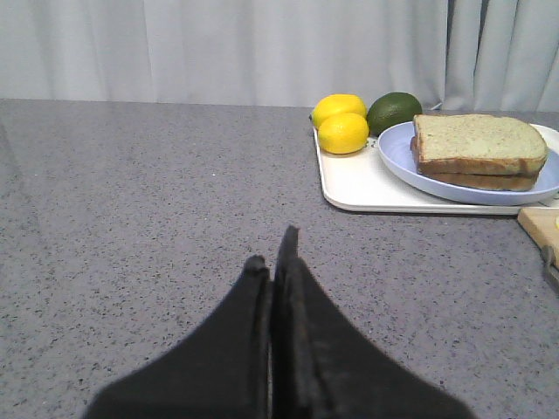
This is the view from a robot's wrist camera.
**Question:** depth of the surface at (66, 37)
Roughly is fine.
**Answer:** 0.73 m from the camera.

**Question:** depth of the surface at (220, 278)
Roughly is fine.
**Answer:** 0.38 m from the camera.

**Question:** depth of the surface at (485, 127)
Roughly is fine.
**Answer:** 0.54 m from the camera.

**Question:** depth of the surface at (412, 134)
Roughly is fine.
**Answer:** 0.63 m from the camera.

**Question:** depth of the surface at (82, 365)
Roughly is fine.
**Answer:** 0.30 m from the camera.

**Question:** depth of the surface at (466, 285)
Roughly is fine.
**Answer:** 0.38 m from the camera.

